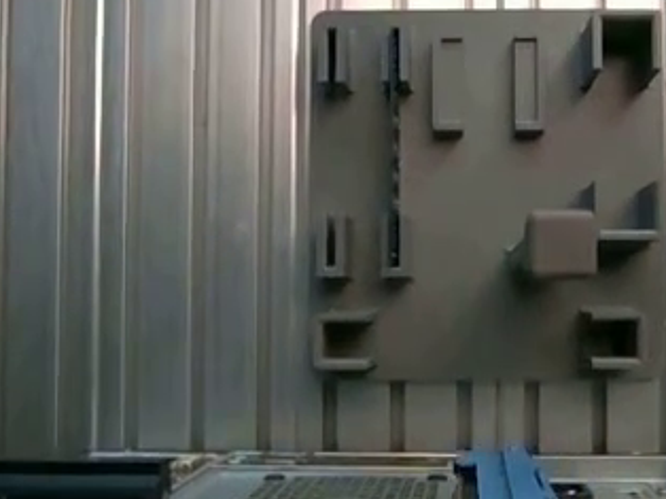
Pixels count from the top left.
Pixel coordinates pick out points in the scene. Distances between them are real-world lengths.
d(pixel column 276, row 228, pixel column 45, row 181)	0.143 m
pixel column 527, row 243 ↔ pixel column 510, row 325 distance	0.138 m
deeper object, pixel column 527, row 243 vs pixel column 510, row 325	pixel column 510, row 325
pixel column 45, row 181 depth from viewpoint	0.536 m
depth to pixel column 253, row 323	0.509 m
